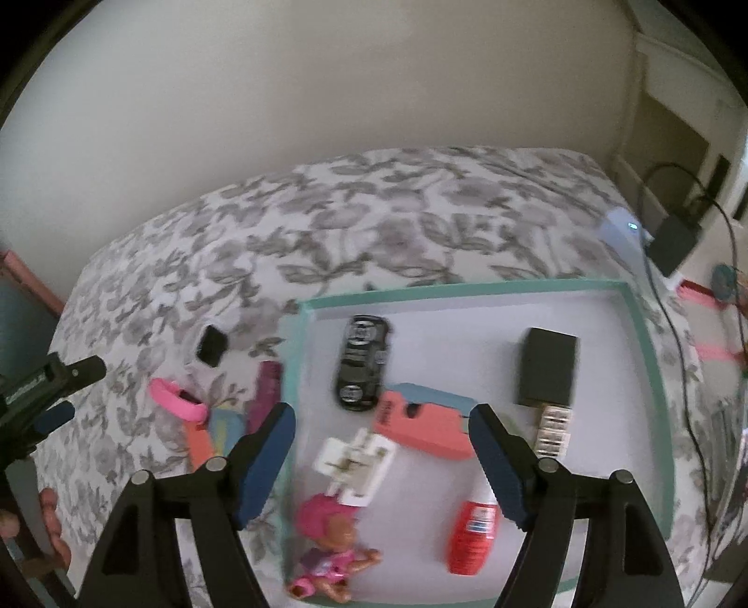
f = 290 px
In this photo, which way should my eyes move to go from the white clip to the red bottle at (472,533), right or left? right
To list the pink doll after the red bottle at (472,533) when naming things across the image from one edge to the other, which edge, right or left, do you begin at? right
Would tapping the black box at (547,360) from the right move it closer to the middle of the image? yes
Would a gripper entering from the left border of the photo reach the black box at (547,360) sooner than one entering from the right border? no
